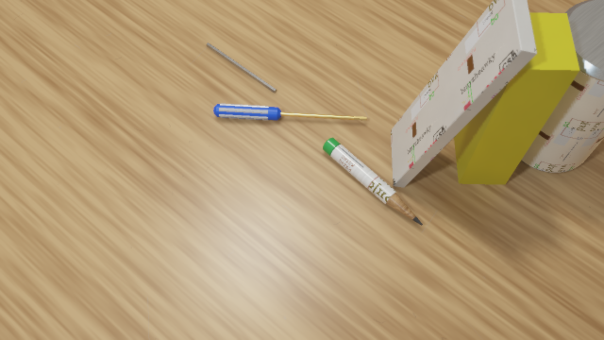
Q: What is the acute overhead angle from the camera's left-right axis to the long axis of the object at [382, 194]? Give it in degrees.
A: 46
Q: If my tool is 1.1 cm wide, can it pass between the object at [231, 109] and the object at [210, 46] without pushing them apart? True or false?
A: True
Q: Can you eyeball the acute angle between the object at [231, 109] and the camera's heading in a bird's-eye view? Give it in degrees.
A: 84
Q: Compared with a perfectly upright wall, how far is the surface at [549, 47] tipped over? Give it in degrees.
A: 90
